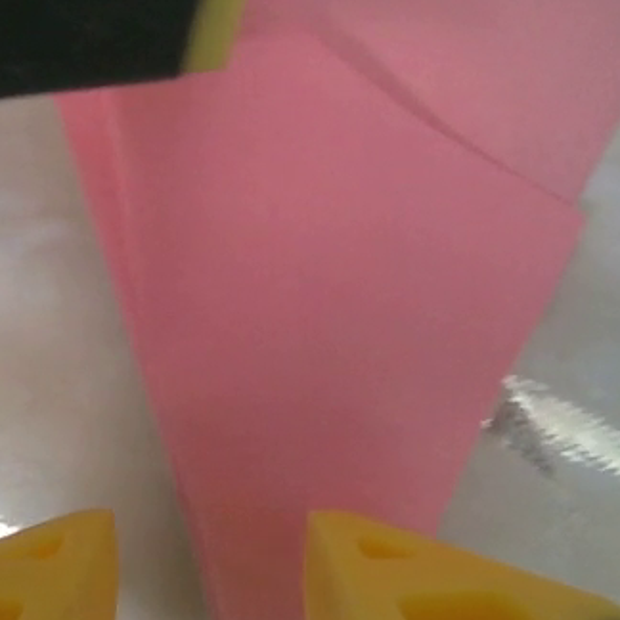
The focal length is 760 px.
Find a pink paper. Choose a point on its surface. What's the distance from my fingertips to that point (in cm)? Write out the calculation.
Where the fingertips would meet: pixel (212, 545), depth ≈ 9.3 cm
Pink paper: pixel (341, 276), depth ≈ 10.7 cm
Ahead = object depth - fingertip depth = 10.7 - 9.3 = 1.4 cm
Right of the fingertips ≈ 1.8 cm
Down from the fingertips ≈ -3.3 cm
Straight-line distance = √(ahead² + right² + down²) = √(1.4² + 1.8² + (-3.3)²) = 4.0 cm
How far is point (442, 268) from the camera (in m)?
0.107
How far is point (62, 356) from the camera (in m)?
0.114
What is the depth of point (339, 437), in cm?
10.8
